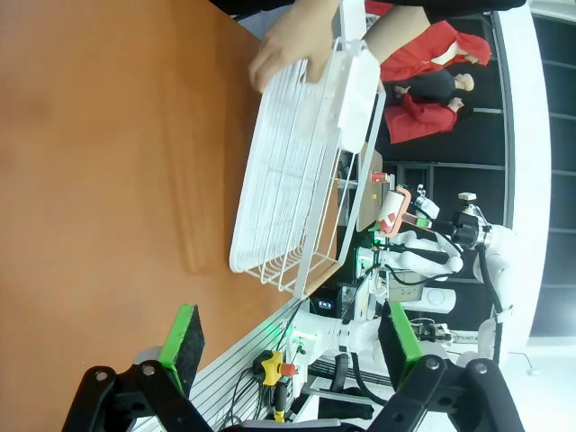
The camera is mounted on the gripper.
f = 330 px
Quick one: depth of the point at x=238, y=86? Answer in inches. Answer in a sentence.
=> The camera is separated from the point at x=238, y=86 by 21.2 inches.
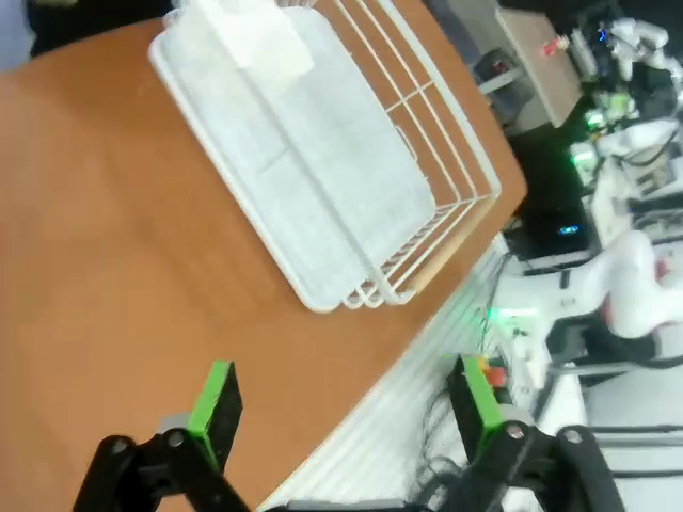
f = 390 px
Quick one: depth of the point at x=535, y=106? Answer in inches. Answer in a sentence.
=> The camera is separated from the point at x=535, y=106 by 73.6 inches.
